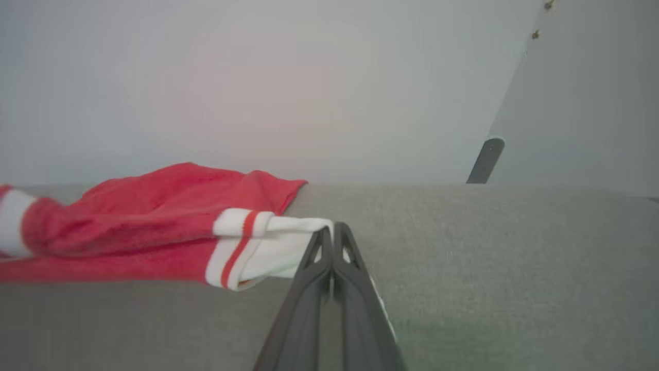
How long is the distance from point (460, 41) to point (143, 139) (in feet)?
1.768

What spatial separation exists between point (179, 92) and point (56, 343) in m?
0.342

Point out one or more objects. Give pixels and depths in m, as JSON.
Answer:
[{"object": "dark grey post", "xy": [484, 163], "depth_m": 0.465}, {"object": "plain white wall", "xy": [309, 77], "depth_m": 0.369}]

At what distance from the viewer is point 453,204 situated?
0.903 feet

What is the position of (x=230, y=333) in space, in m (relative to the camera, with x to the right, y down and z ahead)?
(-0.072, 0.111, 0.189)

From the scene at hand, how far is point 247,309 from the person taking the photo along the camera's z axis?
200 mm

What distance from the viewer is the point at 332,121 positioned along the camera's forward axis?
415 mm

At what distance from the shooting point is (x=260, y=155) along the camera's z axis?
47.4 cm

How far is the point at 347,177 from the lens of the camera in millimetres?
498

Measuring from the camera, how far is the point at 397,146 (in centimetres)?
44.1

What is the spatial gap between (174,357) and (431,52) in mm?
418

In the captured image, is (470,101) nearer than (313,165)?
Yes

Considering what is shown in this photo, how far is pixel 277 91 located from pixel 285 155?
120 mm

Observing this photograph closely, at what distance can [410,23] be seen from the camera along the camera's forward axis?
0.313 metres

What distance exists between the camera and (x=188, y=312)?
0.662 ft

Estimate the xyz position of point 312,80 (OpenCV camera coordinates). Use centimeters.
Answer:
(-2.1, -15.1, 37.1)

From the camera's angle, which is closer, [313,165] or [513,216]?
[513,216]

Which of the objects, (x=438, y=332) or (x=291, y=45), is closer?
(x=438, y=332)
